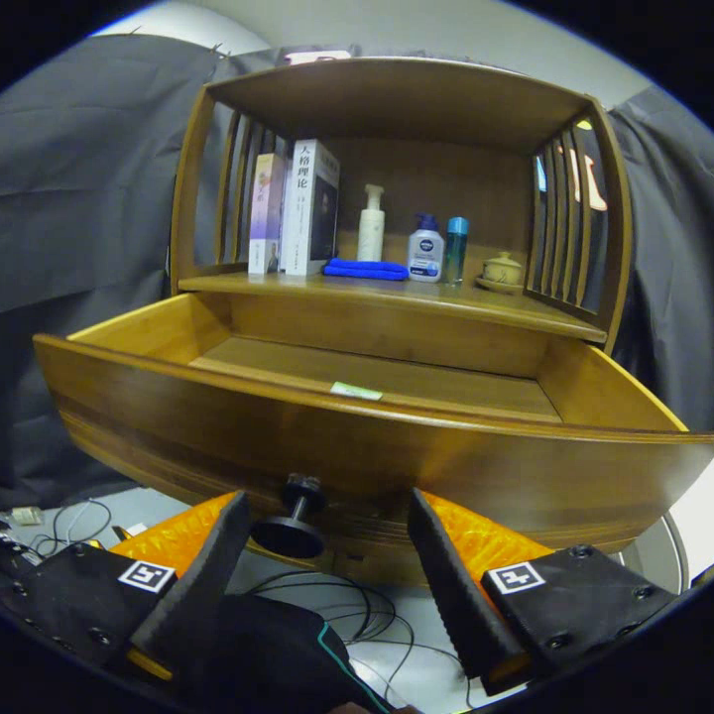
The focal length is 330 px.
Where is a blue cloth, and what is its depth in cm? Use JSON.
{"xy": [358, 269], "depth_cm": 50.1}
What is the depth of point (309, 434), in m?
0.141
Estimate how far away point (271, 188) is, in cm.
43.7
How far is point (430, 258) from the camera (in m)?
0.509
